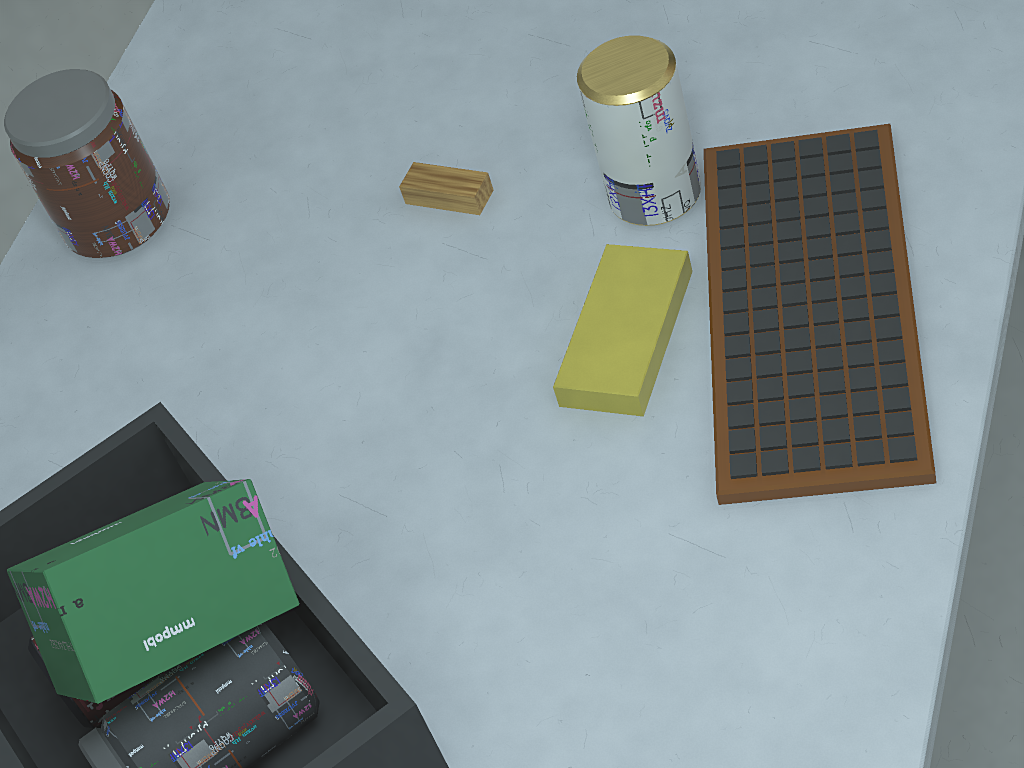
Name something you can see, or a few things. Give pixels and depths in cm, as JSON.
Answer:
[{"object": "box", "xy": [623, 330], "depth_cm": 123.5}, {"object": "keyboard", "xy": [812, 319], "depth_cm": 121.6}]

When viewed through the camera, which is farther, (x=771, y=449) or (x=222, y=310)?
(x=222, y=310)

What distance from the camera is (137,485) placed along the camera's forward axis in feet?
4.022

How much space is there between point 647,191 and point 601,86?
88 mm

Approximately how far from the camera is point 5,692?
1185mm

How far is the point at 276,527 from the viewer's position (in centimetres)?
122.4

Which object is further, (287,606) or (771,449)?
(771,449)

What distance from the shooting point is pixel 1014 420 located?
6.209 ft

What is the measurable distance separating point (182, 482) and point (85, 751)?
23.6 cm

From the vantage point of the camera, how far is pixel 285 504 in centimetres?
123.5

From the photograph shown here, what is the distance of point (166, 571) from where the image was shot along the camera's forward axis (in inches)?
40.76

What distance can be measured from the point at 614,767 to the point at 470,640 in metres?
0.126

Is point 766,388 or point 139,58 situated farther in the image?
point 139,58

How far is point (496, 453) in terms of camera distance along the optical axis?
48.13 inches

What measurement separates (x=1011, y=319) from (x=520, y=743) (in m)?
1.061

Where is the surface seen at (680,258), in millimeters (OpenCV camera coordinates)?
(112, -83, 1264)

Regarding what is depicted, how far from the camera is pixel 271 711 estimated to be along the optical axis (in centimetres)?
107.0

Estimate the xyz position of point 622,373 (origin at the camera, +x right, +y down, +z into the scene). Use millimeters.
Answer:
(70, -7, 1212)
